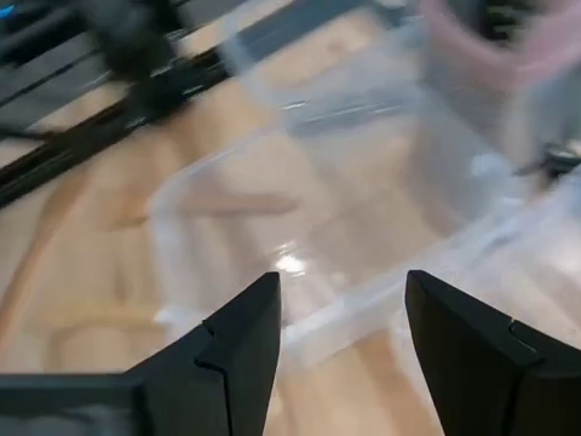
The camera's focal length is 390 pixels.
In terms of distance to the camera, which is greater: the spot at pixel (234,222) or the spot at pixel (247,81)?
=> Probably the spot at pixel (247,81).
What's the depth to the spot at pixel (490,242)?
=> 378 mm from the camera.
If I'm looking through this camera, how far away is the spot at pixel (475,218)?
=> Somewhere near 366 mm.
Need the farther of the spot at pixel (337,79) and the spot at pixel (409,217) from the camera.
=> The spot at pixel (337,79) is further.
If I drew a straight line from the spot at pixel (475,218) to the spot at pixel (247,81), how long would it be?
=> About 430 mm apart.
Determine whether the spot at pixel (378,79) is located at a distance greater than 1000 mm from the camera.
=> No
